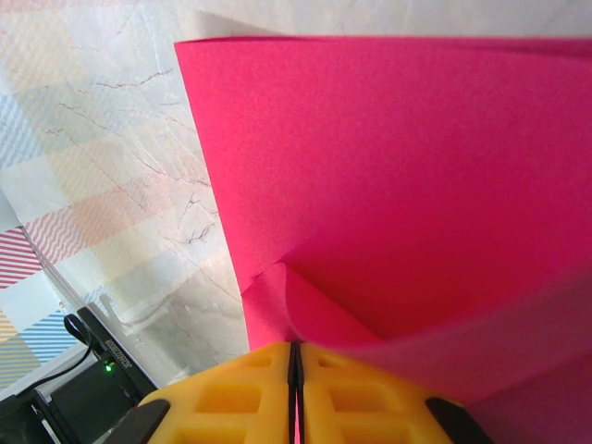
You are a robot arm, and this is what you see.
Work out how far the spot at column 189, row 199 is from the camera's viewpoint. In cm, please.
10
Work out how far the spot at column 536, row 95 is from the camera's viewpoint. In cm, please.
3
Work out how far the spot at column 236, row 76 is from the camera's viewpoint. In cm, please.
6
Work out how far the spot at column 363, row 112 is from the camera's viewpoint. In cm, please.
5
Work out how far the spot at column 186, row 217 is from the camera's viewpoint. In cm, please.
11
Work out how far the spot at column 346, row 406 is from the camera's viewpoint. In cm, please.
7
